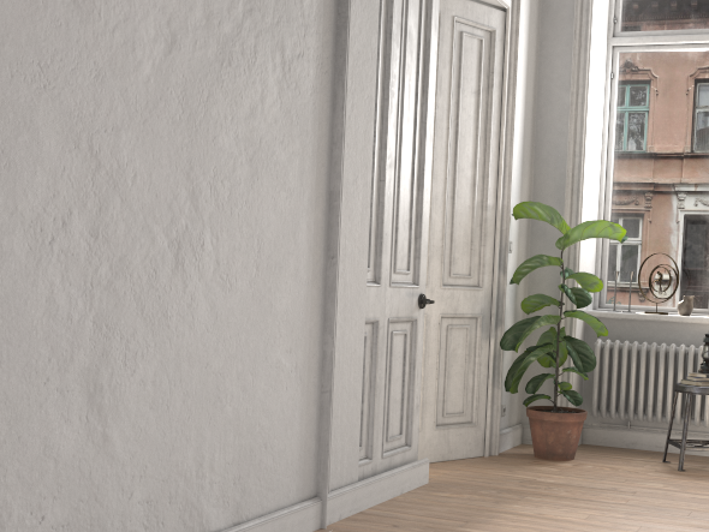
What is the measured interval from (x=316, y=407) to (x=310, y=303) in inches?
18.1

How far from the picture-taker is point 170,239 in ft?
11.9

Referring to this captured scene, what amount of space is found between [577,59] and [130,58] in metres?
4.43

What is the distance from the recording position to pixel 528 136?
283 inches

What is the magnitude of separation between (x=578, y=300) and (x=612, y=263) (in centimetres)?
118

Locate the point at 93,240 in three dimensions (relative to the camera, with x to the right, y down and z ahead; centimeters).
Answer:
(-78, -7, 328)

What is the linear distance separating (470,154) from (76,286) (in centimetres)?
373

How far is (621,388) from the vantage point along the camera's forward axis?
7.08 m

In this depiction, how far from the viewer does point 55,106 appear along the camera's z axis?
312 centimetres

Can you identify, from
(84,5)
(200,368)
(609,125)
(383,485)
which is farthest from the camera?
(609,125)

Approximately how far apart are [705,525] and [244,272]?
8.30ft

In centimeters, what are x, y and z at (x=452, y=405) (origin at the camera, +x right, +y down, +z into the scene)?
(60, 86, 649)

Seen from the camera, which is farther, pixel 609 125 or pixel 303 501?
pixel 609 125

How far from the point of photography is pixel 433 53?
223 inches

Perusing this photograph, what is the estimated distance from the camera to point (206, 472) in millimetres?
3849

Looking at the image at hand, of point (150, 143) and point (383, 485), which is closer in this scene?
point (150, 143)

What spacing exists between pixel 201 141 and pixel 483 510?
2353 millimetres

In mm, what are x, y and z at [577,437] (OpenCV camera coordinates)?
(1411, 1088, 6619)

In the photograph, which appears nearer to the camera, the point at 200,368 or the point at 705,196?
the point at 200,368

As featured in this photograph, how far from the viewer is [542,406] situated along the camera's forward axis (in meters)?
6.89

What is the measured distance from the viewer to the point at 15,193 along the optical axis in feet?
9.81

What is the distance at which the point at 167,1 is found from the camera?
3574 mm

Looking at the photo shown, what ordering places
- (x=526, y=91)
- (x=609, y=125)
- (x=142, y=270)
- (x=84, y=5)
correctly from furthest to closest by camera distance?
(x=609, y=125) → (x=526, y=91) → (x=142, y=270) → (x=84, y=5)
